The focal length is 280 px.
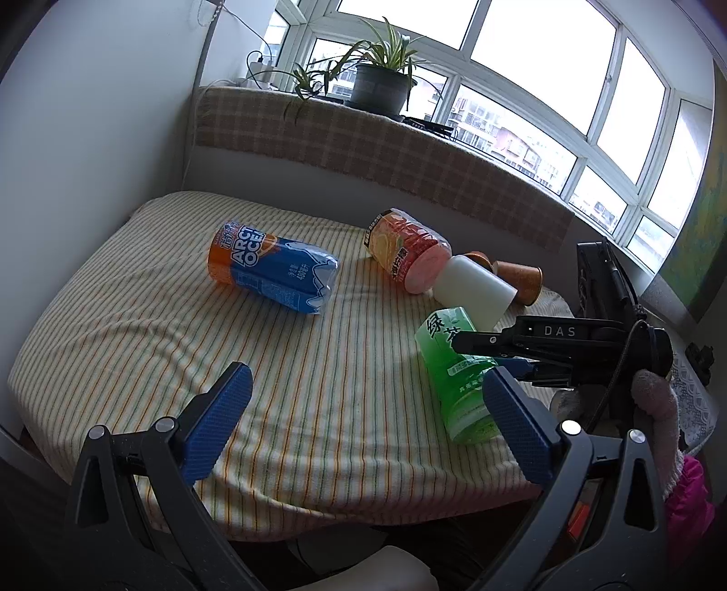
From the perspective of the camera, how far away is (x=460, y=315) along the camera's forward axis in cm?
25.1

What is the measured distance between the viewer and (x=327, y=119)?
456 mm

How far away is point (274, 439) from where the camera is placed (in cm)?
16.9

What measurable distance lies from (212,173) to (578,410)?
68.3 centimetres

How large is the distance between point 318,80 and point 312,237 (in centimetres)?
30.2

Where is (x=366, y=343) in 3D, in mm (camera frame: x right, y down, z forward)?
(2, 53, 271)

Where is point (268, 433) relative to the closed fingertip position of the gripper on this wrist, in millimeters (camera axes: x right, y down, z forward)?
(-68, 68, 41)

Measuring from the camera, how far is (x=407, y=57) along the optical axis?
1.481ft

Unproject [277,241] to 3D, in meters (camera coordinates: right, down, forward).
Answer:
(-0.082, -0.045, 0.254)

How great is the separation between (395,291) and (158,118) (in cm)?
51.5

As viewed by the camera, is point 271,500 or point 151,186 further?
point 151,186

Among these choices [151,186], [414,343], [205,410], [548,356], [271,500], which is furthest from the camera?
[151,186]

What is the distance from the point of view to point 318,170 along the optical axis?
0.514 m

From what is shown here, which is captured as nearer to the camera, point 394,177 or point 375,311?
point 375,311

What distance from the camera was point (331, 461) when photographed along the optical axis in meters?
0.166

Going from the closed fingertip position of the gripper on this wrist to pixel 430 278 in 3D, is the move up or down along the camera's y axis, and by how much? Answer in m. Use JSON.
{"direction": "up", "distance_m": 0.048}

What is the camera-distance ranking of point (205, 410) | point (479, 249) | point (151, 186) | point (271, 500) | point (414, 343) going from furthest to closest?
1. point (479, 249)
2. point (151, 186)
3. point (414, 343)
4. point (271, 500)
5. point (205, 410)

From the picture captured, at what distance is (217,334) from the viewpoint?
8.70 inches

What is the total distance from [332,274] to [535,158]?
1.513m

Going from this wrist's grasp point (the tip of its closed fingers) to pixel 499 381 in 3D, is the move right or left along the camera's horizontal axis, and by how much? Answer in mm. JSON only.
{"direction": "right", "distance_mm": 52}

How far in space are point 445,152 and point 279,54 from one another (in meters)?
0.934

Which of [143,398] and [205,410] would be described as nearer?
[205,410]

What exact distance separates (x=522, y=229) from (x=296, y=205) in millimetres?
525

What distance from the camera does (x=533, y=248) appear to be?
24.43 inches

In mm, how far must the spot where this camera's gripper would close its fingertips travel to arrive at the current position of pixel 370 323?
167

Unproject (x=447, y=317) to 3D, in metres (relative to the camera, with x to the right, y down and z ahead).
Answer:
(0.076, 0.026, 0.250)

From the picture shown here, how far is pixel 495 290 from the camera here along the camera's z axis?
1.002ft
